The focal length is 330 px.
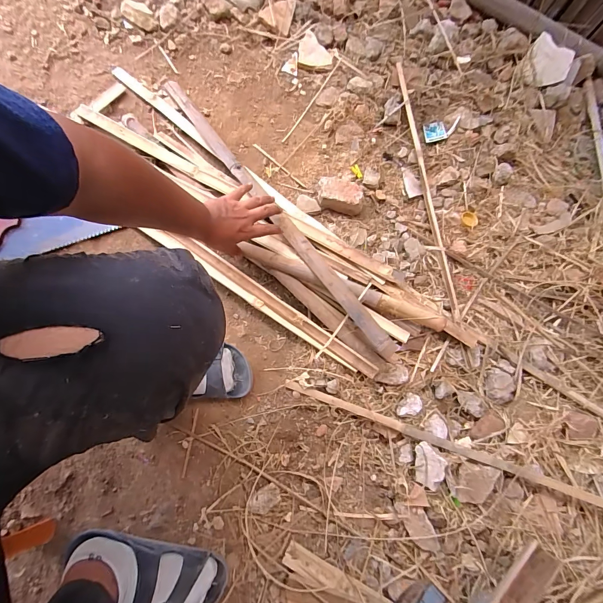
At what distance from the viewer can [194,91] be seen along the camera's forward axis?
2.760ft

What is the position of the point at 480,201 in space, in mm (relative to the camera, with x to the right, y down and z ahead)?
(435, -243, 797)

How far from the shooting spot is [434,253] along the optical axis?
73.9 centimetres

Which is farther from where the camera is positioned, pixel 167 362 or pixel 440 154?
pixel 440 154

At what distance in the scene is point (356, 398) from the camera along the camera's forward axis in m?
0.668

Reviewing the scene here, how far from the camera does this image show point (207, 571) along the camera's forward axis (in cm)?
56.8

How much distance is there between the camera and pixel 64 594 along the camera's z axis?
0.464 metres

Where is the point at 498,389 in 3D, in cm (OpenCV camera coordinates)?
(38.9, 17.3, 64.7)

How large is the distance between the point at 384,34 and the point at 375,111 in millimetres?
237

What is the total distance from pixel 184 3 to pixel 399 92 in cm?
63.6

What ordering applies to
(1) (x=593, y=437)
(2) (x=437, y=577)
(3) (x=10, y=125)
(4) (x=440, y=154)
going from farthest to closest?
(4) (x=440, y=154) → (1) (x=593, y=437) → (2) (x=437, y=577) → (3) (x=10, y=125)

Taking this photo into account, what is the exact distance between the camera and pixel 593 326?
28.06 inches

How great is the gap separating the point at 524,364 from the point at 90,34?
133.2cm

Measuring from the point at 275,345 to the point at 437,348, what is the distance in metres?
0.339

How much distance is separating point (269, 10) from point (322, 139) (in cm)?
39.4

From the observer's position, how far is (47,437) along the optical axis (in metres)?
0.274

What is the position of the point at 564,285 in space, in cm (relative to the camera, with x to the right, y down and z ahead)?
(57.9, -3.4, 72.3)

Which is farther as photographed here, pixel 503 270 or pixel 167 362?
pixel 503 270

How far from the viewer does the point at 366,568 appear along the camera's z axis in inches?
23.33

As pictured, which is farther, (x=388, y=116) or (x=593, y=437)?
(x=388, y=116)

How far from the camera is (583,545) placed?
0.599 m

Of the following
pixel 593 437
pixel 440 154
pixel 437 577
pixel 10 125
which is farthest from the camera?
pixel 440 154

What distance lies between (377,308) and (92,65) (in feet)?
3.103
